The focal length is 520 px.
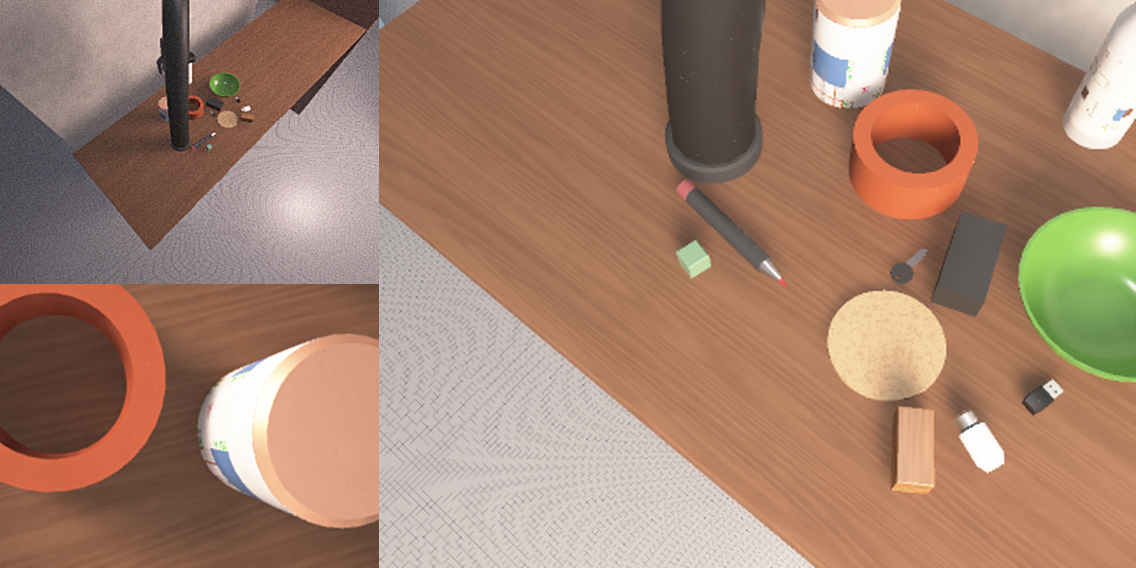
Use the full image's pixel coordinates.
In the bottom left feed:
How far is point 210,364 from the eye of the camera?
0.301 metres

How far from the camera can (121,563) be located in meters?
0.292

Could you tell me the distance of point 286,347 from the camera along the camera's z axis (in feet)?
1.015

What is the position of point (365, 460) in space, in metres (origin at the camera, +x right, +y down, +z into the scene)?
(0.066, 0.013, 0.199)

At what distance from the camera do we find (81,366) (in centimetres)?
28.8

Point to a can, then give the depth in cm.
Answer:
(322, 430), 19.6 cm

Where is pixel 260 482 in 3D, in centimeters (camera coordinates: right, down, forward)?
(2.8, 2.2, 20.3)

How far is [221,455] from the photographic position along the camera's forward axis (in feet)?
0.812

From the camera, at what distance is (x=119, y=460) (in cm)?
24.4

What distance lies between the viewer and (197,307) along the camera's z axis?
0.983 feet

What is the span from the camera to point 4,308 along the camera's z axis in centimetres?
24.1
